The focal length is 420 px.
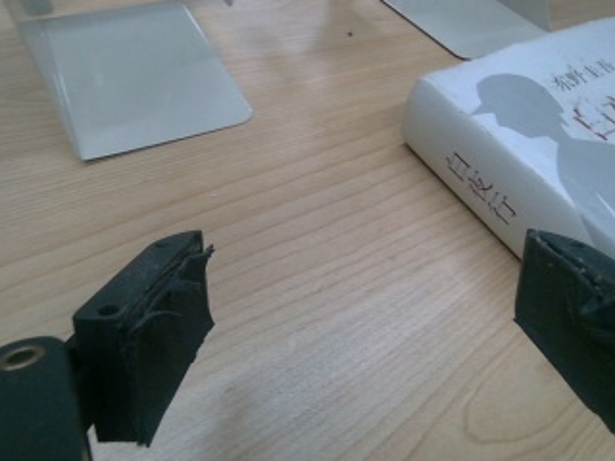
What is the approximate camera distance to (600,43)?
0.207 metres

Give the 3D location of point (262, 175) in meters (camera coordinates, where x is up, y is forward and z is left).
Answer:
(0.025, 0.195, 0.021)

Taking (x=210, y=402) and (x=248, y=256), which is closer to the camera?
(x=210, y=402)

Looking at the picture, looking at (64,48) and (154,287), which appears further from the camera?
(64,48)

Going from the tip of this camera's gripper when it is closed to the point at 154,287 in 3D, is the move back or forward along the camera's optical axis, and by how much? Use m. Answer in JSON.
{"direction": "back", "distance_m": 0.040}

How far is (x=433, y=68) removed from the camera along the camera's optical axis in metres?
0.259

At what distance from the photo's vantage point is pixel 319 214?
0.606ft

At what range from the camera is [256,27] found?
27.1 centimetres

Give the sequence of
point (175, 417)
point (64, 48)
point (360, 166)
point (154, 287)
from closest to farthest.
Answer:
point (154, 287)
point (175, 417)
point (360, 166)
point (64, 48)

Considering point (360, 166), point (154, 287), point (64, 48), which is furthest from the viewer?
point (64, 48)

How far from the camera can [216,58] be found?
24.6cm

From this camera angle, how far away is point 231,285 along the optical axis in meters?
0.161

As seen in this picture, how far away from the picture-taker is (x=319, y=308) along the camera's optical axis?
158 millimetres

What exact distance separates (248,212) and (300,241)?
0.027 meters

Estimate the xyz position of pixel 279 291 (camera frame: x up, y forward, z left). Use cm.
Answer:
(-2.3, 16.1, 1.1)

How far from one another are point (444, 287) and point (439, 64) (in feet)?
0.533

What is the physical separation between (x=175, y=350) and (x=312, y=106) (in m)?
0.176

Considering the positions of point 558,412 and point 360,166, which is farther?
point 360,166

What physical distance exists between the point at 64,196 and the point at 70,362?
138mm

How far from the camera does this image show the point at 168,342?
3.01 inches

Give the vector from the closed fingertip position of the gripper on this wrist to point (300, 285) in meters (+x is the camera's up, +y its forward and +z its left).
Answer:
(-0.014, 0.050, 0.015)

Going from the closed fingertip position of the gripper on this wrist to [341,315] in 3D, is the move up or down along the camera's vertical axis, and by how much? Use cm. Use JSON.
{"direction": "down", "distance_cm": 2.5}

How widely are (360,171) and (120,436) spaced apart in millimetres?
157

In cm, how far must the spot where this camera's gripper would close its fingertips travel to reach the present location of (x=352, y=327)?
5.0

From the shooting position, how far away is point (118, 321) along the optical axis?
64mm

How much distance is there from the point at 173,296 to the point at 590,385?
75mm

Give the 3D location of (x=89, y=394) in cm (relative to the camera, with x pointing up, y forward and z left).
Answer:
(-2.6, 6.6, 3.4)
